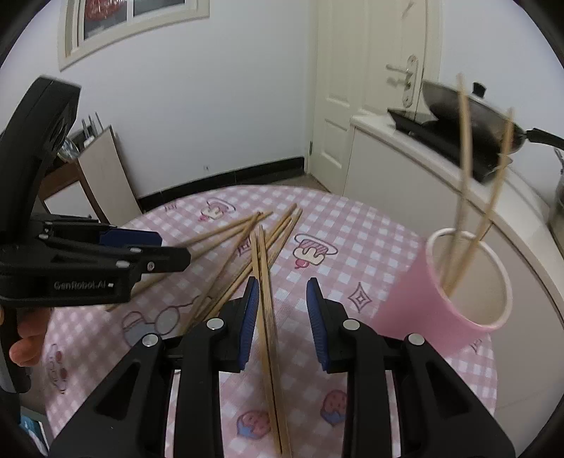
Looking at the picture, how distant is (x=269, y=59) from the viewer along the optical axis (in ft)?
3.60

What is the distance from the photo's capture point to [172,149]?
126.8 cm

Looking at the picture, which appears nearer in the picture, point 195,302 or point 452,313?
point 452,313

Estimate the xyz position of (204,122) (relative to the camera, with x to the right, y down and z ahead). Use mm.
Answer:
(-502, -704, 1243)

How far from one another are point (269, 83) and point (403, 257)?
4.677 feet

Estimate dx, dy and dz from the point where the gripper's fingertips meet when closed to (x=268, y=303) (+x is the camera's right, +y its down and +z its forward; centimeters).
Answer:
(-1.3, 3.3, 6.9)

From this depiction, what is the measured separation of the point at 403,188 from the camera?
0.39m

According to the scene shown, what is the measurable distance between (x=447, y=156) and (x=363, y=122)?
8.19 inches

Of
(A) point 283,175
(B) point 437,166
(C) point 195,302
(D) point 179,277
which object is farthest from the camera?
(A) point 283,175

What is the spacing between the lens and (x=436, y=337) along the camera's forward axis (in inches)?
3.62

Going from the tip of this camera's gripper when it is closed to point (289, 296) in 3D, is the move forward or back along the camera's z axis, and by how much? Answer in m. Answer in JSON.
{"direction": "forward", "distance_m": 0.076}

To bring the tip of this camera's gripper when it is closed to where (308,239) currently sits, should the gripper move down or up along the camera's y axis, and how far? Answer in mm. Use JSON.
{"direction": "up", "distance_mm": 25}

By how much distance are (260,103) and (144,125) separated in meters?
0.79

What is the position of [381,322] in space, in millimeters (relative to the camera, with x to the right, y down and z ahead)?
(83, 76, 155)

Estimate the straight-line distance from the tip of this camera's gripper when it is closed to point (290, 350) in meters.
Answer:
0.08

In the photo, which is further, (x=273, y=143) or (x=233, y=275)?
(x=273, y=143)

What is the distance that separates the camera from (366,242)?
10.08 inches

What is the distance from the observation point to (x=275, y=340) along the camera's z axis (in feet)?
0.57

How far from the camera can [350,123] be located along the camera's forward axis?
1.534ft

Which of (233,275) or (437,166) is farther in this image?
(437,166)

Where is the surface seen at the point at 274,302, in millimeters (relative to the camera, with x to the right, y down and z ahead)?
(-6, 69, 201)

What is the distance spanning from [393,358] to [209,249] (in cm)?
22.8

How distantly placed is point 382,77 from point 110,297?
114.7 centimetres

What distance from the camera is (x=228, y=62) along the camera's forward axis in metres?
1.03

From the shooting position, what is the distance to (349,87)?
3.221 feet

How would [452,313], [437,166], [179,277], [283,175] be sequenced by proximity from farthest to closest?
[283,175] > [437,166] > [179,277] > [452,313]

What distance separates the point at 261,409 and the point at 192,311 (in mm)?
113
